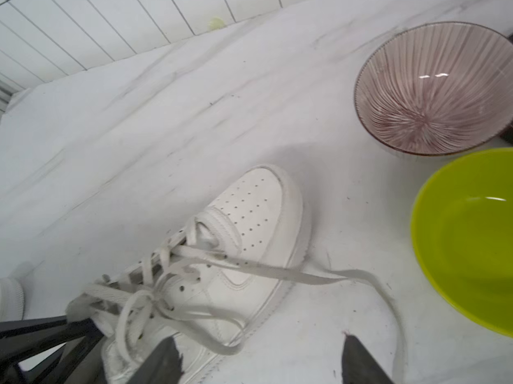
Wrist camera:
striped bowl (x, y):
<439, 85>
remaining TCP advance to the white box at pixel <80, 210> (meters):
white box not visible
